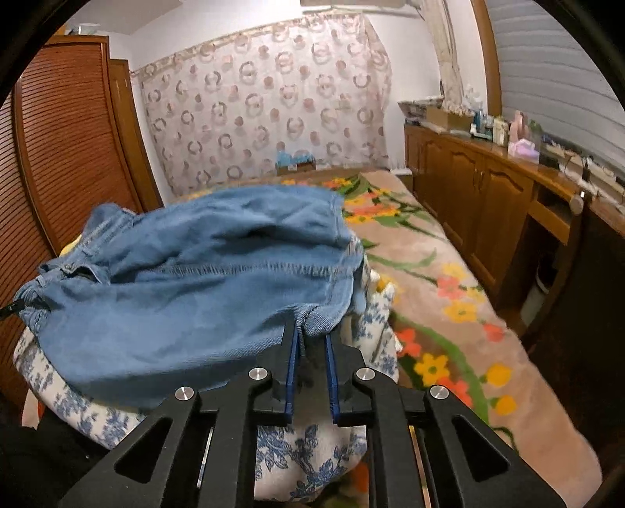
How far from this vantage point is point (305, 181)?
4.439ft

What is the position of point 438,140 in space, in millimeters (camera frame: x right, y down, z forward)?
(856, -872, 1364)

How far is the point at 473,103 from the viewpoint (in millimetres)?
1225

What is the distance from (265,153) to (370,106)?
0.99 meters

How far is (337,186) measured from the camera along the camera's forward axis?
1.20 m

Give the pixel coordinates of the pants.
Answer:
[187, 281]

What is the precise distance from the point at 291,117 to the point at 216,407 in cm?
220.2

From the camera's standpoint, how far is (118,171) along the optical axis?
103.3 centimetres

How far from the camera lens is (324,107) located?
1774 millimetres

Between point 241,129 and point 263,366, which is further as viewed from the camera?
point 241,129

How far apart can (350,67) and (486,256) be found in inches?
69.50

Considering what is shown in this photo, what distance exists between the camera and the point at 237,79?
159.6cm

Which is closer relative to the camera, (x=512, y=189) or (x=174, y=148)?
(x=512, y=189)

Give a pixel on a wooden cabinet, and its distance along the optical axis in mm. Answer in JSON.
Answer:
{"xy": [474, 195], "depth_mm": 1134}

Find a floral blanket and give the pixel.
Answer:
(449, 296)

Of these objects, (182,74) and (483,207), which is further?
(182,74)

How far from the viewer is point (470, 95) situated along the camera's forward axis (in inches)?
48.16

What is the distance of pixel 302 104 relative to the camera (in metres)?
1.76

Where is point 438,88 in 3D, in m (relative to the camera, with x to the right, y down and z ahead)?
(1.148, -1.628, 1.600)

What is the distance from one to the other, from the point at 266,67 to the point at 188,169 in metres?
1.17
